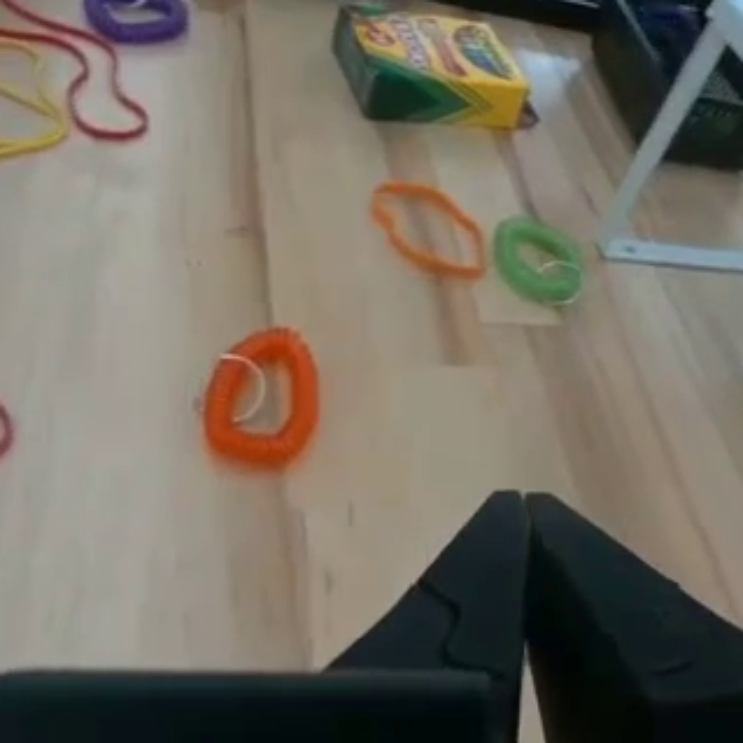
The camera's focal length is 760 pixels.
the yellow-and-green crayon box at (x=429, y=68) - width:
10.5 centimetres
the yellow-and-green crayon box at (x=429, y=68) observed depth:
41.4 centimetres
